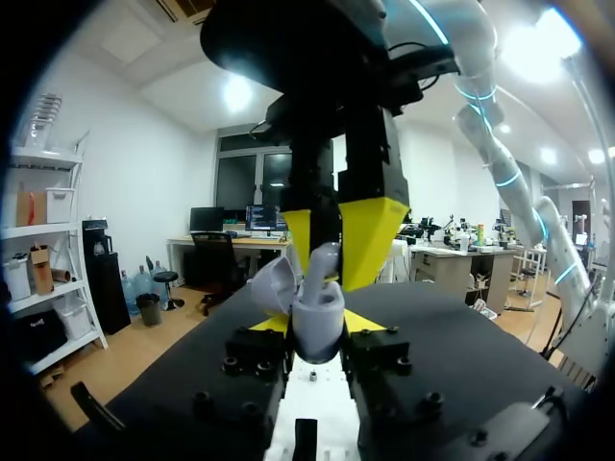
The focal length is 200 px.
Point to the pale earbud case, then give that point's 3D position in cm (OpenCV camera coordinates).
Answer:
(317,317), at (0.0, 3.4, 7.8)

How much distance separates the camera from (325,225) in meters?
0.097

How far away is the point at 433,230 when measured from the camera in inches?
67.64

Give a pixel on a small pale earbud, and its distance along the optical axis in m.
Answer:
(325, 262), 0.080 m

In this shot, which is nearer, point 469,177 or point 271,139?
point 271,139

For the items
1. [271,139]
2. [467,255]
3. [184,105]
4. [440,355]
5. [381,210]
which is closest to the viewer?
[381,210]

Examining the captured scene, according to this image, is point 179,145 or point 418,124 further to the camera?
point 418,124

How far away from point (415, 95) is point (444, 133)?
3.511 meters

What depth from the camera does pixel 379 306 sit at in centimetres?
49.2

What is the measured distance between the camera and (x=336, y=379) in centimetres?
22.7

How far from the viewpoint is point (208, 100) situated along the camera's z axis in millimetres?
1864

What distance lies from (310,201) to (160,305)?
2.419 meters

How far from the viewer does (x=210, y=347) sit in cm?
28.6

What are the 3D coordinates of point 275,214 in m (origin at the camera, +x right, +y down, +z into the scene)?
(-0.528, -0.258, 2.541)

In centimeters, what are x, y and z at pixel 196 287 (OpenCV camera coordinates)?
(-169.9, 74.7, 243.1)

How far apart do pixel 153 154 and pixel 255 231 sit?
1.755 metres

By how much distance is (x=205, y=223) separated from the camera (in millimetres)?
2494

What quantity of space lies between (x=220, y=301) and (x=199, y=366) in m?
2.093

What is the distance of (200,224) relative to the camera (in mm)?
2479
